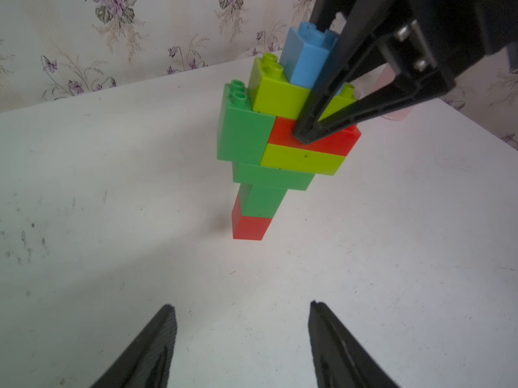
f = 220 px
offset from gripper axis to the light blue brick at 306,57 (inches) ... right 1; up 4
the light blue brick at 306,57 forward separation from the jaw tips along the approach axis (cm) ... 5
